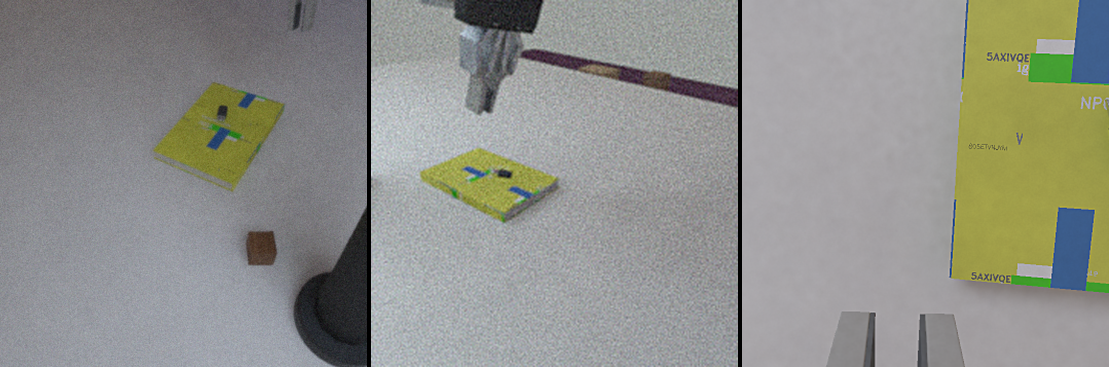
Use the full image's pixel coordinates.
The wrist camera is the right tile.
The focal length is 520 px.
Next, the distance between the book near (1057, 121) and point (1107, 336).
114 mm
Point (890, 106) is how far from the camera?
257 mm
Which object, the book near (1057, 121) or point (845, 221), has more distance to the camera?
point (845, 221)
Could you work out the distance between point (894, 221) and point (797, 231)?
53 mm
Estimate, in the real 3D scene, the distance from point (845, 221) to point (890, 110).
62 mm
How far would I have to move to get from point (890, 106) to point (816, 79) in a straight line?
40 mm
